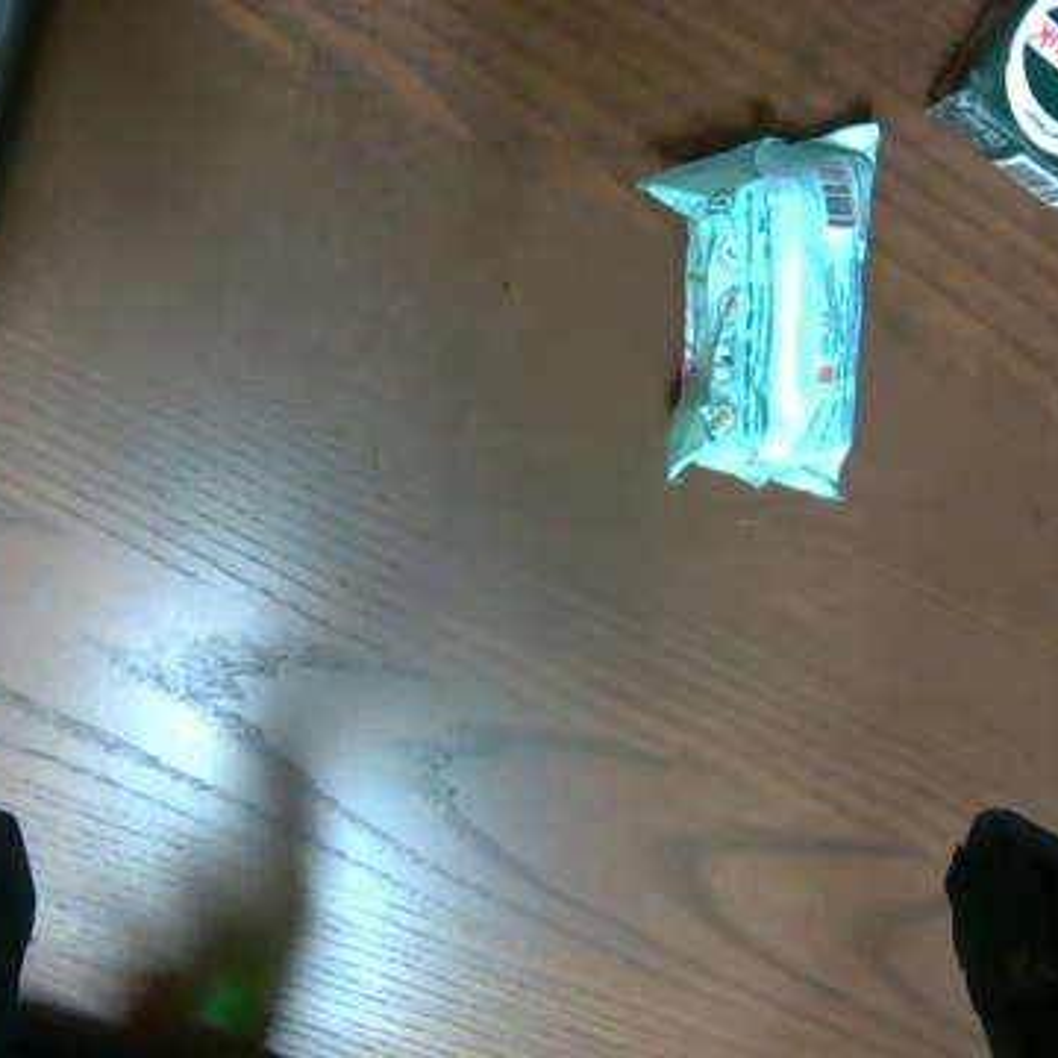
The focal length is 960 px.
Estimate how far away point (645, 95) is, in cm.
32.3
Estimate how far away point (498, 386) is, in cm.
34.1
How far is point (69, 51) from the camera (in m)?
0.306
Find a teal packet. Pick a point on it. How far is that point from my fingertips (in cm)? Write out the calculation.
Where the fingertips would meet: at (474, 869), depth ≈ 9.5 cm
Teal packet: at (774, 201), depth ≈ 29.9 cm
Forward = object depth - fingertip depth = 29.9 - 9.5 = 20.4 cm
Right of the fingertips ≈ 9.2 cm
Down from the fingertips ≈ -13.8 cm
Total distance = sqrt(forward^2 + right^2 + down^2) = sqrt(20.4^2 + 9.2^2 + (-13.8)^2) = 26.3 cm
